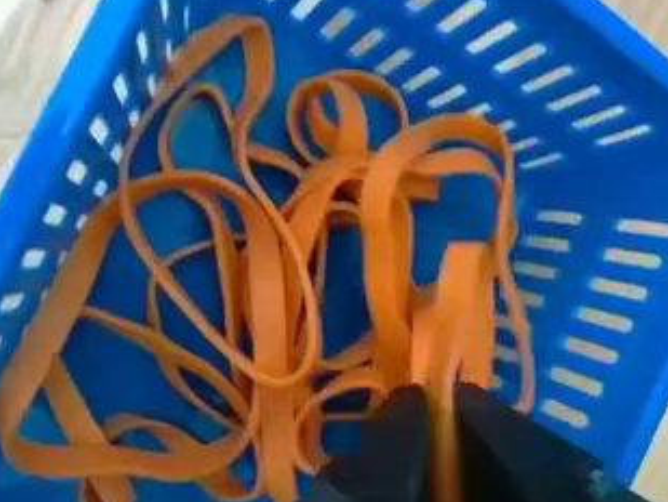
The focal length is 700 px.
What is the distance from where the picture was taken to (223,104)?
0.144 m

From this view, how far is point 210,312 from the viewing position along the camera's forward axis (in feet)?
0.479

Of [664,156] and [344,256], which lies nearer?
[664,156]

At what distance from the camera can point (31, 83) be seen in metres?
0.139

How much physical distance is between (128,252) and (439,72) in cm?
7.2

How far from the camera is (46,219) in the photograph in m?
0.100

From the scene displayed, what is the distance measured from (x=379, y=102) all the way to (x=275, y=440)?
0.250ft

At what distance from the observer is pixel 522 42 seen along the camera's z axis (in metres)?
0.124

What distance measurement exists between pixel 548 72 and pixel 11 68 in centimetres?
10.1

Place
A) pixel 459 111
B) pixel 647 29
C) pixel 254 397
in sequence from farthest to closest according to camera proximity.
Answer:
pixel 647 29
pixel 459 111
pixel 254 397

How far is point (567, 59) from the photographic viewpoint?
123 millimetres

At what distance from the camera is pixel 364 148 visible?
14.3cm

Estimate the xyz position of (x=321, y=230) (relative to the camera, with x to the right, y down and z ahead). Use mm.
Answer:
(-2, -4, 142)

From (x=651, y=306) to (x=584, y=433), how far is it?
1.10 inches

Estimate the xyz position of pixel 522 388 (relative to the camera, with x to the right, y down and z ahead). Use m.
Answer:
(0.041, 0.030, 0.147)

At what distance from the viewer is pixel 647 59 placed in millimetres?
117

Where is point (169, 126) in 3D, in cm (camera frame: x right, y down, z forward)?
(-3.2, -2.4, 14.0)

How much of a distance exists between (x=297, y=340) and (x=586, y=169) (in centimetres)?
7.3

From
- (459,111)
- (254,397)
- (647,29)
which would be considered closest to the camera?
(254,397)

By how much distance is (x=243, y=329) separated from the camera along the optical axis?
0.141 meters

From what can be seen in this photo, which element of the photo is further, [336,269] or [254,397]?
[336,269]

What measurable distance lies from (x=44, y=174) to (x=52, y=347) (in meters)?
0.042

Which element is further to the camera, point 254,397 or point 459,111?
point 459,111
